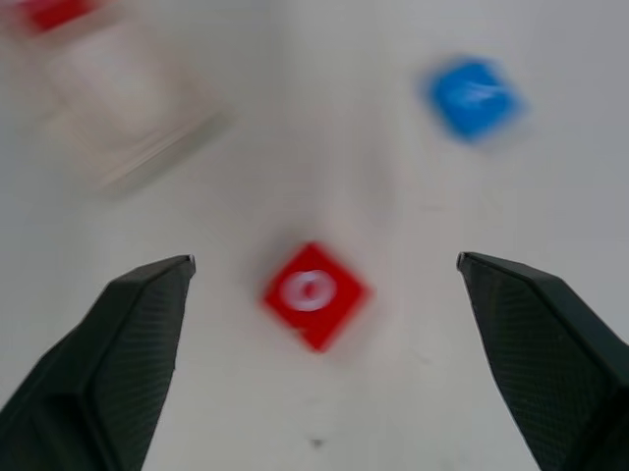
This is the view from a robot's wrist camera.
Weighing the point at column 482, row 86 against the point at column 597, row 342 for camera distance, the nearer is the point at column 597, row 342.
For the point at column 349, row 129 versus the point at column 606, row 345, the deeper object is the point at column 349, row 129.
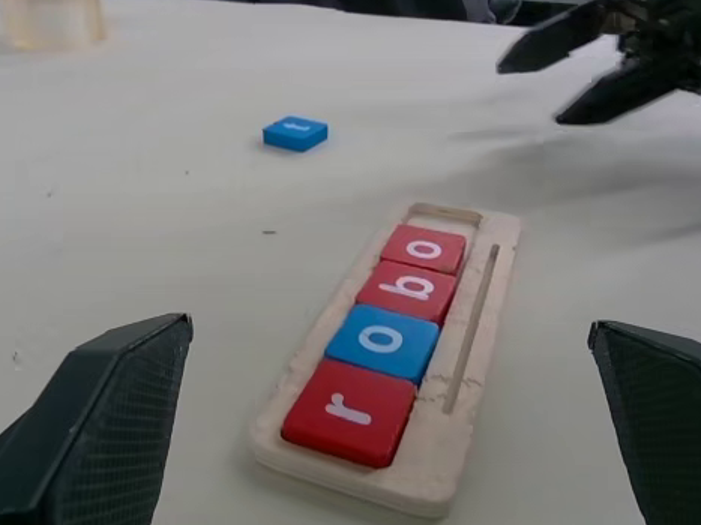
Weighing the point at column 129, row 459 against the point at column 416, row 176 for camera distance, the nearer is the point at column 129, row 459.
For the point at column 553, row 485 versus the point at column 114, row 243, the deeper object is the point at column 114, row 243.
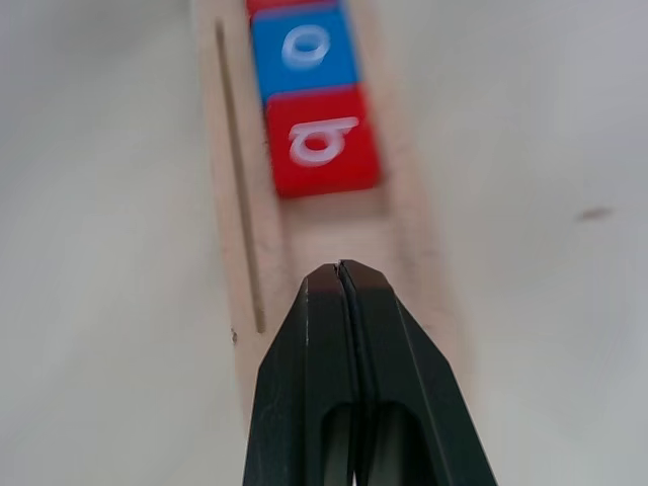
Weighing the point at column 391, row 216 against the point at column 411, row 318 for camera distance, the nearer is the point at column 411, row 318.
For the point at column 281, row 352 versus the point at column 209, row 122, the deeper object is the point at column 209, row 122.
